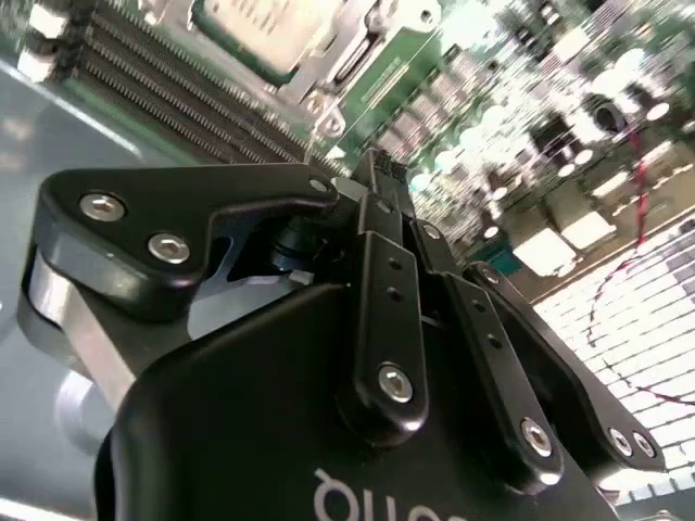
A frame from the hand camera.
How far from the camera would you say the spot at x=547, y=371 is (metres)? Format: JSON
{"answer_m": 0.107}
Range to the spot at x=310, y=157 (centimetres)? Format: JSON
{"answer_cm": 20.2}
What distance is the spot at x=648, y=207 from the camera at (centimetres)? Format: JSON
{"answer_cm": 17.7}
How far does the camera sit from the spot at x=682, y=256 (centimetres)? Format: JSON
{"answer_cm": 23.1}
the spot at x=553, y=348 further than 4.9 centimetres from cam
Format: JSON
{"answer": true}
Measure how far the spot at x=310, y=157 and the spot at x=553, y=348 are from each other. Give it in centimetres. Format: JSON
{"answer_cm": 13.5}
